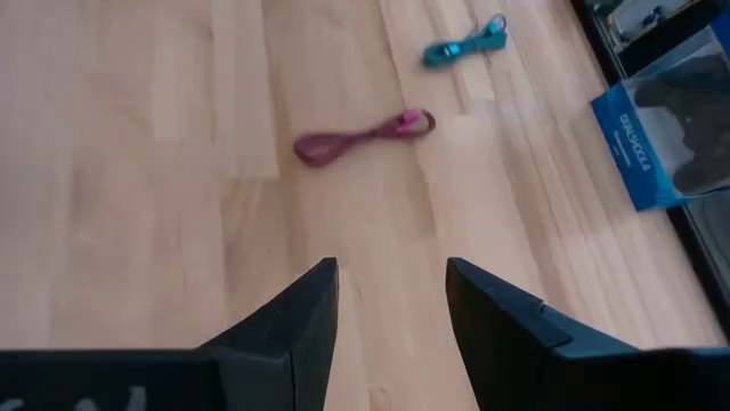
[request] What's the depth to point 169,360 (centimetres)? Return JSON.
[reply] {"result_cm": 3.5}
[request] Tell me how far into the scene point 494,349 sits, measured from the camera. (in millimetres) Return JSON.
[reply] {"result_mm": 78}
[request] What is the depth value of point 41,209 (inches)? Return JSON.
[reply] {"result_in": 9.2}
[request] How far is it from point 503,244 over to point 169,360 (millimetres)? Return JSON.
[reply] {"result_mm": 377}
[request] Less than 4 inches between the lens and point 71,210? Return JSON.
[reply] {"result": false}
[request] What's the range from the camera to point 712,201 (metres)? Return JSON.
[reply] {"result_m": 0.526}
